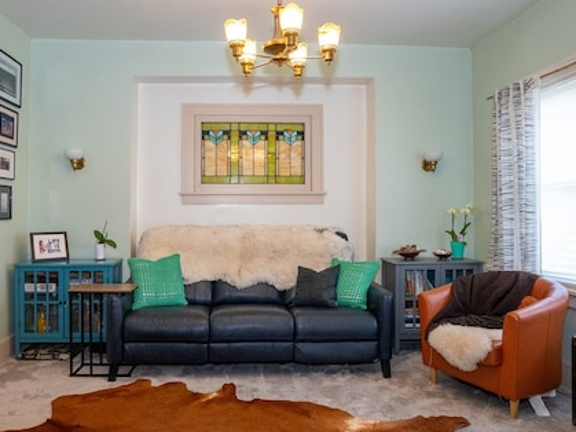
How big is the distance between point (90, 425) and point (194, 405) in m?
0.65

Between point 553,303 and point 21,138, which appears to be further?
point 21,138

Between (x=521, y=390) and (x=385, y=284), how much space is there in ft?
5.73

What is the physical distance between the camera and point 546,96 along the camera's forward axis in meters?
3.83

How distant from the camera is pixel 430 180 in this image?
4777 mm

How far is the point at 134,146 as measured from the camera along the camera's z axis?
4540mm

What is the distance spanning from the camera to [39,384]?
320 centimetres

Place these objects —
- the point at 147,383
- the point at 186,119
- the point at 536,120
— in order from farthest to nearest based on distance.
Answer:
1. the point at 186,119
2. the point at 536,120
3. the point at 147,383

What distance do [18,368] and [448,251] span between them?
4.04m

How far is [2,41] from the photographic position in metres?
3.80

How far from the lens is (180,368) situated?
3657 mm

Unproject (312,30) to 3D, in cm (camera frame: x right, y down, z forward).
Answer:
(21, -166, 429)

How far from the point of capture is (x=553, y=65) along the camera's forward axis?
12.1 feet

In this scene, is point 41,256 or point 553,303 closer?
point 553,303

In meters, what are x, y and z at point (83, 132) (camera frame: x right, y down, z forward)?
(-2.01, -0.81, 4.39)

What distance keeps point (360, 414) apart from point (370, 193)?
2.47 meters

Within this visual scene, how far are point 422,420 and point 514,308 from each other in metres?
1.18

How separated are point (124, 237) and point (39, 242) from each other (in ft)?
2.51

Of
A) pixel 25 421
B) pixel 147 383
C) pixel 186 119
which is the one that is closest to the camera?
pixel 25 421

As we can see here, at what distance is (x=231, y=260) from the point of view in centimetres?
421

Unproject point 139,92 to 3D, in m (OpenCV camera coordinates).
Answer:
(-1.54, -1.26, 4.70)

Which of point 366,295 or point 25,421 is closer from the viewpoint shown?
point 25,421

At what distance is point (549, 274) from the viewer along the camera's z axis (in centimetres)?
378
